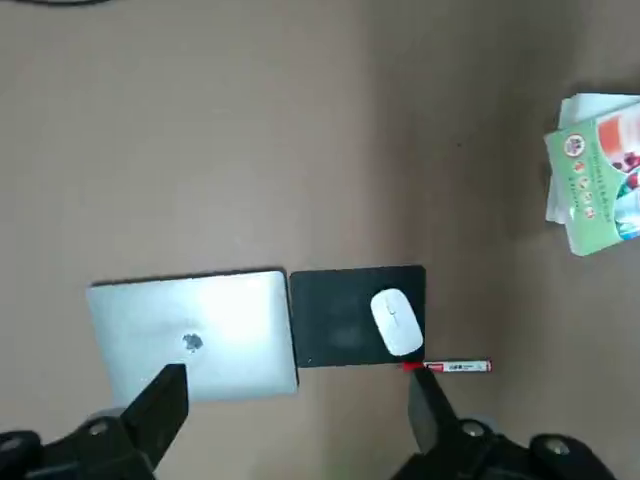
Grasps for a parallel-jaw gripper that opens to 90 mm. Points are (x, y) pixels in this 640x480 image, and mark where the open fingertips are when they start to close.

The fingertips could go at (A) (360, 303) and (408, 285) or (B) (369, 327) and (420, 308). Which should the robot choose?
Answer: B

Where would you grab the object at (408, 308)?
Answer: [[372, 329], [418, 310]]

